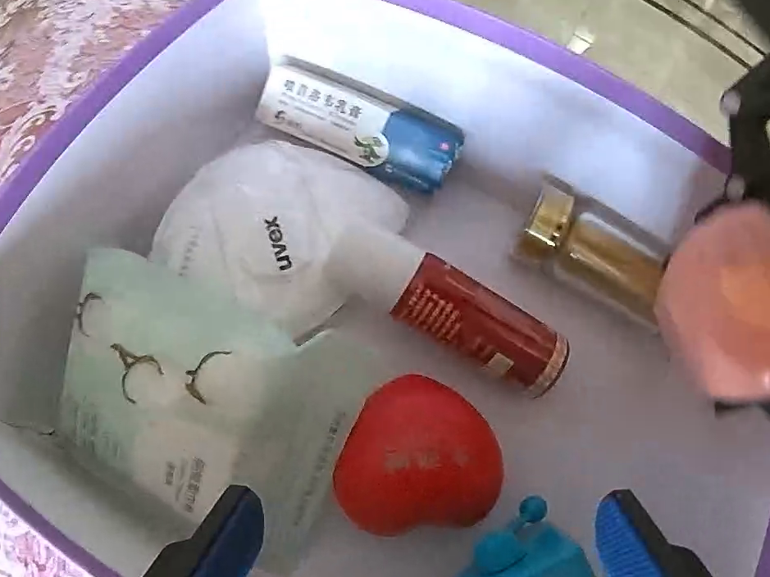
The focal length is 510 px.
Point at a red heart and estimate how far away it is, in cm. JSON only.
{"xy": [420, 452], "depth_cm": 19.7}
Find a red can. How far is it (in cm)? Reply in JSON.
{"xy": [477, 333], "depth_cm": 23.0}
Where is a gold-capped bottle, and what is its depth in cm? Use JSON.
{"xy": [588, 244], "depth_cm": 25.7}
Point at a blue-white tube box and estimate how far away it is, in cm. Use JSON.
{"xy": [366, 124], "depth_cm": 26.0}
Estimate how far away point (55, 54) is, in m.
0.274
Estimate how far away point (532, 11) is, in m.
1.447
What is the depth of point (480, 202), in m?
0.279
